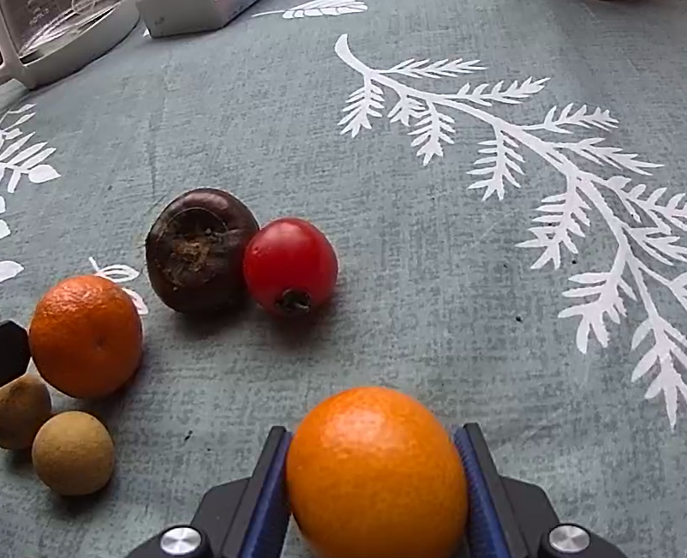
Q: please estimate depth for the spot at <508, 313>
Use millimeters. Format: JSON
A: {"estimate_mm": 146}
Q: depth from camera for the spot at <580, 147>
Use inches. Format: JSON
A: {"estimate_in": 7.2}
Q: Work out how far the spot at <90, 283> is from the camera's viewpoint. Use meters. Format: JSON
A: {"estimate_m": 0.156}
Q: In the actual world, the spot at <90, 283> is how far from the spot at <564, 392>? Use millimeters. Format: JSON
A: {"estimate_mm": 144}
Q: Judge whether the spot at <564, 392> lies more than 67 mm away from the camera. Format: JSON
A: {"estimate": true}
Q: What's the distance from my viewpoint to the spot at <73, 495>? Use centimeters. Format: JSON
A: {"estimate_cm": 13.7}
